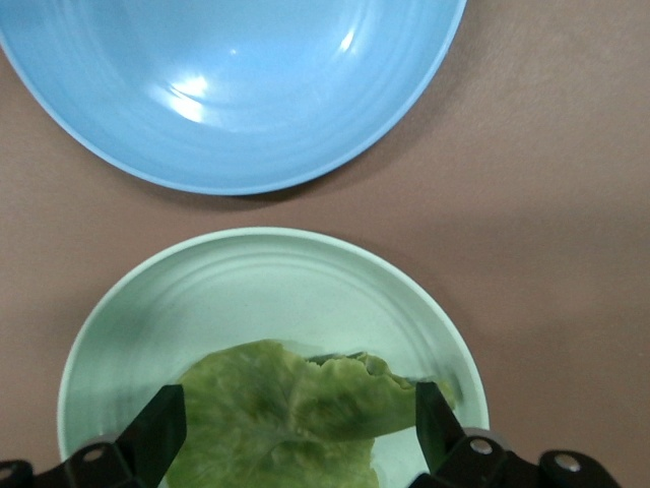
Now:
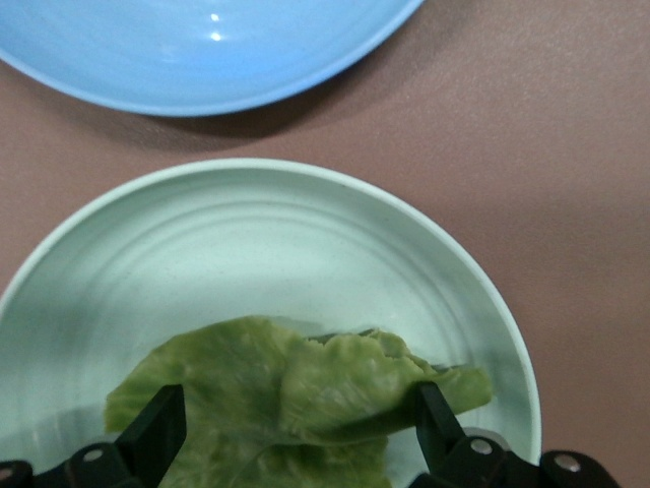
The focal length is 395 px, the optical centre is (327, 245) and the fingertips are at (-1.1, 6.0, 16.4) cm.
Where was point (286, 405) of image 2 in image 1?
[293, 411]
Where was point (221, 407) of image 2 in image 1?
[243, 410]
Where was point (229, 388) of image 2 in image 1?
[249, 396]
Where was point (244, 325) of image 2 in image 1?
[262, 347]
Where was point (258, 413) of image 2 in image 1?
[272, 416]
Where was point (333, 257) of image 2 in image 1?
[333, 296]
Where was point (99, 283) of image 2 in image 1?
[150, 312]
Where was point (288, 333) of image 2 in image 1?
[294, 356]
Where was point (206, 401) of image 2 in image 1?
[232, 405]
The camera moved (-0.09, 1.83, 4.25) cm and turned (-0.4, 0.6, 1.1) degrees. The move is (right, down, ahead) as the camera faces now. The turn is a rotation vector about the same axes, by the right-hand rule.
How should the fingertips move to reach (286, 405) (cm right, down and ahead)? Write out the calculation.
In image 1: (293, 411)
Lens distortion: small
Corrected for the turn = (293, 411) rotated by (0.4, -0.6, -1.1) degrees = (292, 409)
Disparity in x = 292 − 286 = 6 px, too small to triangulate
Estimated depth ≈ 13.7 cm
Right of the camera = (x − centre x) × depth ÷ focal length = (286 − 327) × 13.7 ÷ 395 = -1.4 cm
Down from the camera = (y − centre y) × depth ÷ focal length = (405 − 245) × 13.7 ÷ 395 = 5.5 cm
From the fingertips = (right, down, depth) − fingertips = (-1.4, 5.5, 13.7) − (-1.1, 6.0, 16.4) = (-0.3, -0.5, -2.7) cm
Between the fingers? maybe
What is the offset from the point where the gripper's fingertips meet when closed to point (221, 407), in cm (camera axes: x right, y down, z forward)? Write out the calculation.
In image 1: (243, 410)
Lens distortion: small
Corrected for the turn = (243, 410) rotated by (0.4, -0.6, -1.1) degrees = (242, 409)
Disparity in x = 242 − 221 = 21 px
Pixels from centre = 242 − 327 = -85 px
Depth = (focal length × move right − pixels from centre × move ahead) ÷ disparity = (395 × (-0.09) − (-85) × 4.25) ÷ 21 = (-35.55 − (-361.25)) ÷ 21 = 325.7 ÷ 21 = 15.5 cm
Right of the camera = (x − centre x) × depth ÷ focal length = (221 − 327) × 15.5 ÷ 395 = -4.2 cm
Down from the camera = (y − centre y) × depth ÷ focal length = (407 − 245) × 15.5 ÷ 395 = 6.4 cm
From the fingertips = (right, down, depth) − fingertips = (-4.2, 6.4, 15.5) − (-1.1, 6.0, 16.4) = (-3.1, 0.4, -0.9) cm
Between the fingers? maybe
